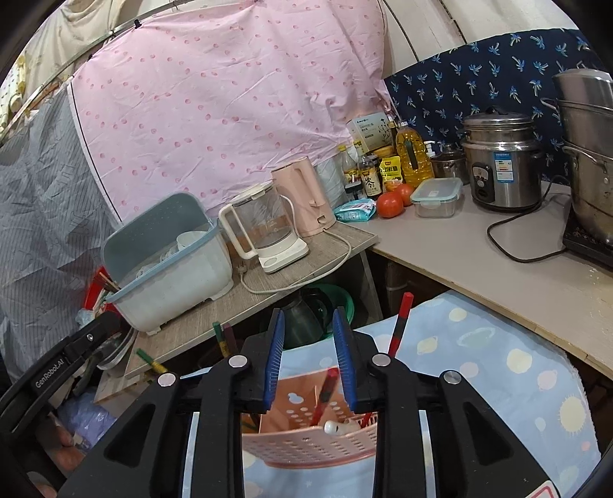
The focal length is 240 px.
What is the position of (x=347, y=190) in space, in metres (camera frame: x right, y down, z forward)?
(0.155, -0.264, 0.905)

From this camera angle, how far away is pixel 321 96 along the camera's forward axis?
0.833 m

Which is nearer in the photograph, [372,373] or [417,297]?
[372,373]

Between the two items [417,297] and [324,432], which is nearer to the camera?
[324,432]

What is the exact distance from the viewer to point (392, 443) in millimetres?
43

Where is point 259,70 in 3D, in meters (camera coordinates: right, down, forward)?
(-0.188, -0.720, 0.691)

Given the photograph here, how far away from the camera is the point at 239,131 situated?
0.739 m

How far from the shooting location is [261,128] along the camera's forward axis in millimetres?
766

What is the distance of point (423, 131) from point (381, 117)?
0.212 m

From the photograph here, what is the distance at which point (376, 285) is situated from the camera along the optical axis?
2.809 ft

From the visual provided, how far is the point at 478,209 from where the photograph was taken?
552 millimetres

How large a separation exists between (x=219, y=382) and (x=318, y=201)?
65.2 centimetres

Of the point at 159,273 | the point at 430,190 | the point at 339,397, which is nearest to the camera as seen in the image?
the point at 339,397

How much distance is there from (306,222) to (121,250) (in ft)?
2.101

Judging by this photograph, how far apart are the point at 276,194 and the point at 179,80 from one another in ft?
1.933

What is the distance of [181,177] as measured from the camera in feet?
2.327

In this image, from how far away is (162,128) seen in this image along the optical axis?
618mm
